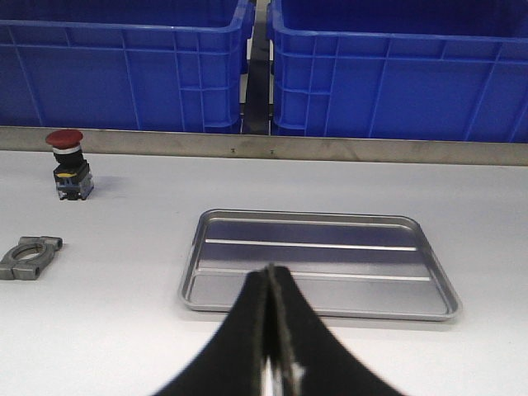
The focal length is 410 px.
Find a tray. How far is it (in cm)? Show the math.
Position in the image: (358, 266)
Edges: (190, 258), (442, 269)
Apparent size = sqrt((442 - 190)^2 + (269 - 258)^2) = 252 px
True size ≈ 23.7 cm
Distance = focal length * true size / apparent size = 410 * 23.7 / 252 = 38.6 cm
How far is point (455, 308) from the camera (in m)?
0.337
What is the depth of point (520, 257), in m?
0.412
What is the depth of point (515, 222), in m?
0.467
